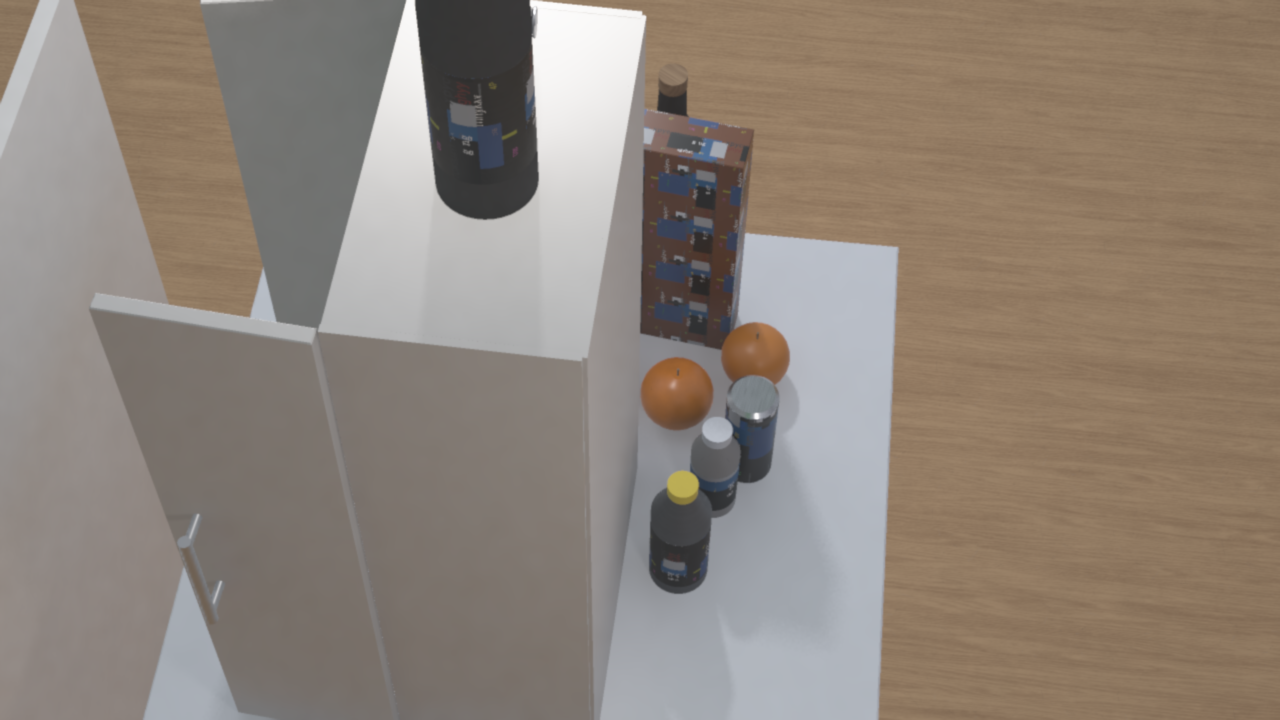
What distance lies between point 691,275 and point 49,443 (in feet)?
2.36

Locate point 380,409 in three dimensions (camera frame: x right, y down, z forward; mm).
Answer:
(-189, 36, 1461)

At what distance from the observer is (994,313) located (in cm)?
305.4

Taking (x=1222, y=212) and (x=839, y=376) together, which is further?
(x=1222, y=212)

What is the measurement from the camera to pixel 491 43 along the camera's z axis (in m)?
1.30

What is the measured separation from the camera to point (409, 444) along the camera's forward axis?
4.910ft

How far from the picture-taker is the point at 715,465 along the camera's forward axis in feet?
6.58

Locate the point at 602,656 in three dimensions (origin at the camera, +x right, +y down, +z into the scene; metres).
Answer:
(-0.035, 0.280, 1.892)

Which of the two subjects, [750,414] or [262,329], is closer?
[262,329]

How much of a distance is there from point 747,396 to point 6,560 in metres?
0.78

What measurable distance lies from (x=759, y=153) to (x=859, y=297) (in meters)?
1.01

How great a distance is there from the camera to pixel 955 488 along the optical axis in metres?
2.88

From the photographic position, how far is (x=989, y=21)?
11.146ft

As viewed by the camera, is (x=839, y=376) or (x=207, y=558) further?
(x=839, y=376)

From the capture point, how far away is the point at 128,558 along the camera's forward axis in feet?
8.19

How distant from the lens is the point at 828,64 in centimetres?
333.8

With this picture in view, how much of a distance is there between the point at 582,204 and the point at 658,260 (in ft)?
2.13

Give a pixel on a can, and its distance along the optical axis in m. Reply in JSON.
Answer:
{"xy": [753, 424], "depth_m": 2.011}
